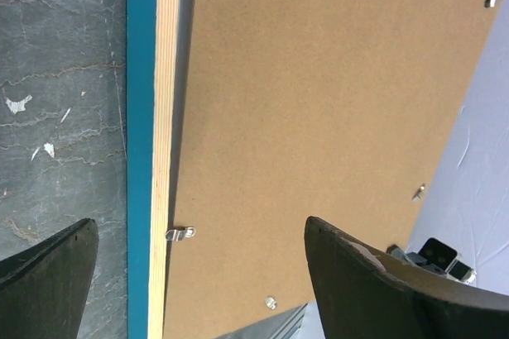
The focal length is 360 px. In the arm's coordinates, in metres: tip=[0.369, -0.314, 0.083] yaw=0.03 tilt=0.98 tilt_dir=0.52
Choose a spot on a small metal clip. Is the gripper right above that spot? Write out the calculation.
Small metal clip: at (177, 234)
Spot straight below the gripper: (91, 180)
Gap right in the image ~ 0.029 m
Gap up in the image ~ -0.037 m
Image right, in the arm's axes = (cos(yaw), sin(yaw)) = (cos(0.03), sin(0.03)) = (1.000, 0.030)
Image up, in the arm's axes = (-sin(yaw), cos(yaw)) = (-0.030, 1.000)
Move = gap right * image right + gap up * image up = 0.029 * (1.000, 0.030) + (-0.037) * (-0.030, 1.000) = (0.030, -0.036) m
Goal = tip + move = (0.369, -0.314) + (0.030, -0.036) = (0.399, -0.350) m
Distance to move = sqrt(0.030**2 + (-0.036)**2) = 0.047 m
Lined up (within 0.02 m)? 0.047 >= 0.02, so no
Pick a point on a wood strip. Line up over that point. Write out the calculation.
Wood strip: at (163, 108)
Spot straight below the gripper: (91, 180)
Gap right in the image ~ 0.022 m
Gap up in the image ~ 0.038 m
Image right, in the arm's axes = (cos(yaw), sin(yaw)) = (cos(0.03), sin(0.03)) = (1.000, 0.030)
Image up, in the arm's axes = (-sin(yaw), cos(yaw)) = (-0.030, 1.000)
Move = gap right * image right + gap up * image up = 0.022 * (1.000, 0.030) + 0.038 * (-0.030, 1.000) = (0.021, 0.039) m
Goal = tip + move = (0.369, -0.314) + (0.021, 0.039) = (0.390, -0.275) m
Distance to move = sqrt(0.021**2 + 0.039**2) = 0.044 m
Lined up before moving (within 0.02 m)? 0.044 >= 0.02, so no
